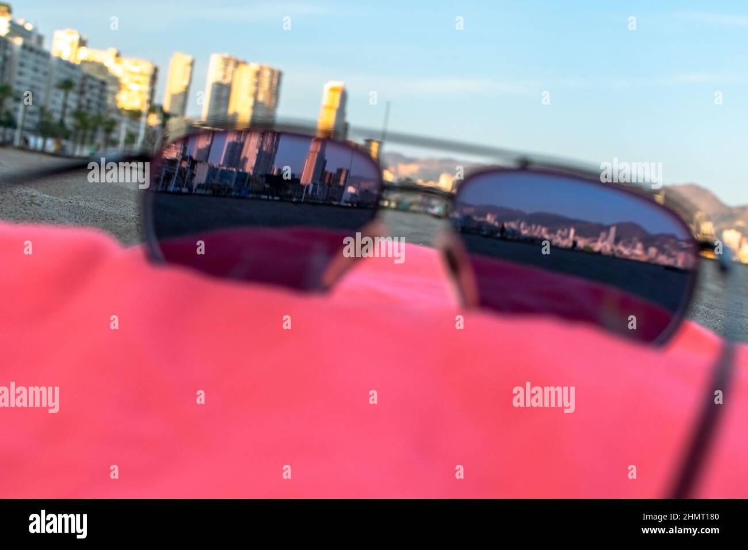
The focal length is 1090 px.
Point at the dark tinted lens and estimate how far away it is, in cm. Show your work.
Pixel: (576, 251)
Endpoints: (453, 211), (690, 287)
Size in pixels = sqrt((690 - 453)**2 + (287 - 211)**2) = 249 px
True size ~ 6.1 cm
Depth = focal length * true size / size in pixels = 1090 * 6.1 / 249 = 26.7 cm
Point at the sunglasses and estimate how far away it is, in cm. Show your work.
Pixel: (480, 244)
Endpoints: (147, 188), (697, 271)
Size in pixels = sqrt((697 - 147)**2 + (271 - 188)**2) = 556 px
True size ~ 13.9 cm
Depth = focal length * true size / size in pixels = 1090 * 13.9 / 556 = 27.2 cm
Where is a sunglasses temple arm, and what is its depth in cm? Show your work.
Pixel: (717, 383)
Endpoints: (687, 497), (730, 251)
Size in pixels = sqrt((730 - 687)**2 + (497 - 251)**2) = 250 px
True size ~ 5.0 cm
Depth = focal length * true size / size in pixels = 1090 * 5.0 / 250 = 21.8 cm
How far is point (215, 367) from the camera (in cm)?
22.1
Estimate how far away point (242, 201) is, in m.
0.279
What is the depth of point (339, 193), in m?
0.285
